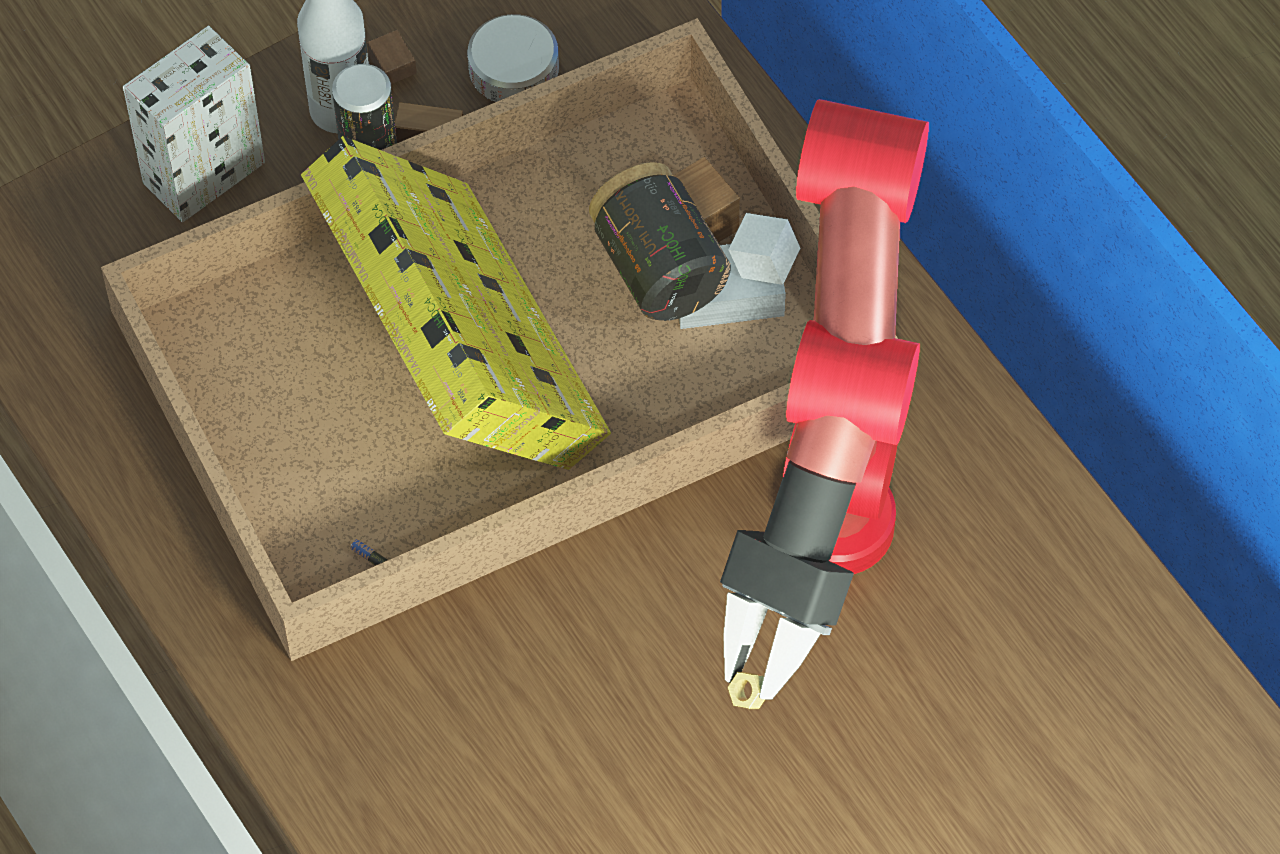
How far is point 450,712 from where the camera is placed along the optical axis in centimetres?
351.4

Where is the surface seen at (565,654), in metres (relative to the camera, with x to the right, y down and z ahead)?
(-0.065, 0.197, 3.541)

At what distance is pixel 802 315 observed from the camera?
12.161 feet

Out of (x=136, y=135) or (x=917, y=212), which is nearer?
(x=136, y=135)

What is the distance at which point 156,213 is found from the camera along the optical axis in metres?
3.771

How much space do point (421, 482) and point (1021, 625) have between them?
0.545m

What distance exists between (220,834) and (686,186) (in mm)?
980

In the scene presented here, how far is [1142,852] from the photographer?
344.3cm

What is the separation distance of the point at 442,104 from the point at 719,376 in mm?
395

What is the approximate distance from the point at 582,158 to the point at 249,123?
31.2 cm

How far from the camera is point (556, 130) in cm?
380.0

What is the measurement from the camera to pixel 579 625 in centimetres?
355.5

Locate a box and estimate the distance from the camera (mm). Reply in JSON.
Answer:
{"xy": [195, 123], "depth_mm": 3663}

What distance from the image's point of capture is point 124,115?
4695 mm

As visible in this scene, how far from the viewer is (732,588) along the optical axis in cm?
311.7

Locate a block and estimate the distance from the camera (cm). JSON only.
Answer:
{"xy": [392, 56], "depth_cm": 382.9}

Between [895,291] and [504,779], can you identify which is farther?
[504,779]

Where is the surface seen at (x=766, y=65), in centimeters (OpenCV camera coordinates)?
(13.3, -37.9, 428.0)

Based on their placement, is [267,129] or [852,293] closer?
[852,293]
